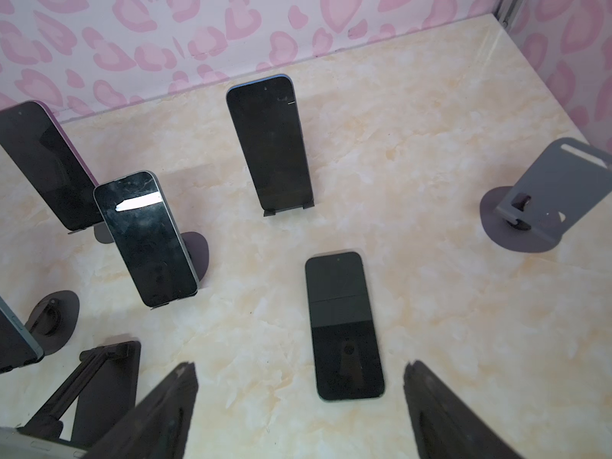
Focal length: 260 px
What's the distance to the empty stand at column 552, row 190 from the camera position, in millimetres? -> 252 mm.
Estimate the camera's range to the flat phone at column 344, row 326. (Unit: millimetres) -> 285 mm.
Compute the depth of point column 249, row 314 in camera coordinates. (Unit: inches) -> 12 in.
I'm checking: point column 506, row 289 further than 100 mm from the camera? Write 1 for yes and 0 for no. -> 1
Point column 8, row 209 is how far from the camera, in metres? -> 0.45 m.
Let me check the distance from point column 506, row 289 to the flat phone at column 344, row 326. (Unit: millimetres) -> 180 mm.
